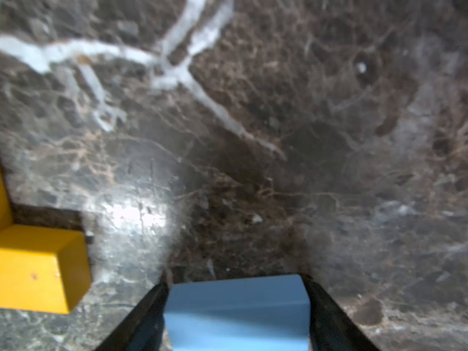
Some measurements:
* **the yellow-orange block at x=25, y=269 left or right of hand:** left
